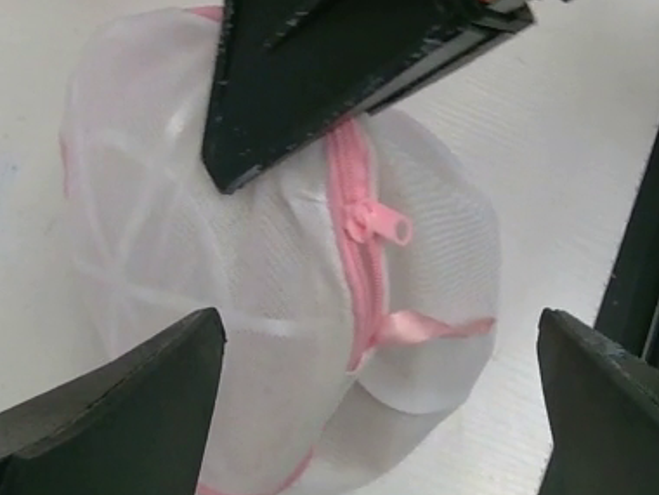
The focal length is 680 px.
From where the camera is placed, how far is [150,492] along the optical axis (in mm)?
107

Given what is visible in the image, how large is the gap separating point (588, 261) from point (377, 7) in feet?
0.838

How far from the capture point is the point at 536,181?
0.365 meters

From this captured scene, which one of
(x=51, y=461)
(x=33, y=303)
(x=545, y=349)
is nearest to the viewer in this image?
(x=51, y=461)

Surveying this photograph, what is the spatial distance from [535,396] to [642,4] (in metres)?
0.257

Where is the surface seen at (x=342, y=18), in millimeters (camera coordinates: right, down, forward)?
(3, -49, 145)

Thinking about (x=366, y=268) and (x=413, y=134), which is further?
(x=413, y=134)

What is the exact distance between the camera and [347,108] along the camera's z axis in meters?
0.150

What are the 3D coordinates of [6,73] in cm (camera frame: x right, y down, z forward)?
(-16.7, -9.0, 36.4)

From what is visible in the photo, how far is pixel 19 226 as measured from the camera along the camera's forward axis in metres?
0.339

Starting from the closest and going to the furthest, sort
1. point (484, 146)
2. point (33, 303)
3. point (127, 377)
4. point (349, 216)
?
1. point (127, 377)
2. point (349, 216)
3. point (33, 303)
4. point (484, 146)

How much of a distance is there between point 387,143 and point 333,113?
3.8 cm

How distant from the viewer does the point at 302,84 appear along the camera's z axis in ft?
0.509

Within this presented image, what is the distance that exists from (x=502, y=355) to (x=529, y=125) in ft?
0.432

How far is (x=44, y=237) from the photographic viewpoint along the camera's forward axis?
0.338m

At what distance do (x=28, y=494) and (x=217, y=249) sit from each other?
4.40 inches

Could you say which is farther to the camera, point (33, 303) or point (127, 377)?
point (33, 303)

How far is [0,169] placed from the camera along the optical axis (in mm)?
348

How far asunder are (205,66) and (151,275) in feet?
0.196

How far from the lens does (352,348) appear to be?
182 millimetres

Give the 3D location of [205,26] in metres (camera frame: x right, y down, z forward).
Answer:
(-0.033, -0.060, 0.188)

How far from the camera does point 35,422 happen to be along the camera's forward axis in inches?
3.49

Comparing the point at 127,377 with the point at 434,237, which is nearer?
the point at 127,377
